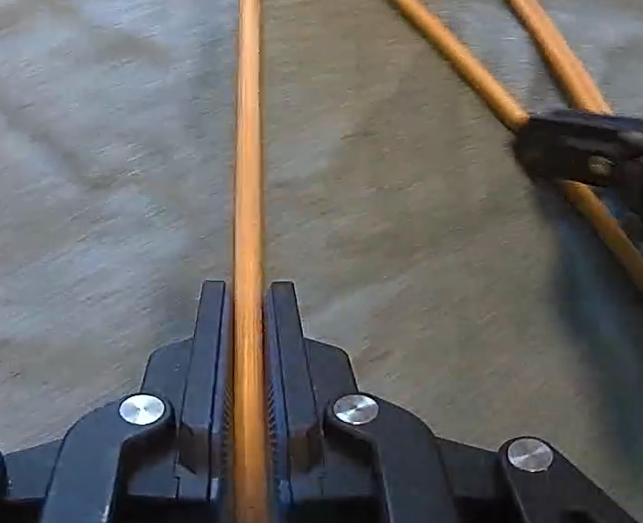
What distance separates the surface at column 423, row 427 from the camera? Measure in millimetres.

About 79 mm

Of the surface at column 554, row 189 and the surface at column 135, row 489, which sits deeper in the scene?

The surface at column 554, row 189

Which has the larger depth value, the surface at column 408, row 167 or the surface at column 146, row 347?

The surface at column 408, row 167

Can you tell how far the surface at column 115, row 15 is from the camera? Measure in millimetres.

About 150 mm

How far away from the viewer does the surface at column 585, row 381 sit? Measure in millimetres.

About 158 mm

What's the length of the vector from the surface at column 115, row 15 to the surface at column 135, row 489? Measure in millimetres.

About 139 mm

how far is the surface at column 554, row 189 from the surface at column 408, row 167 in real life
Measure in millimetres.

About 58 mm

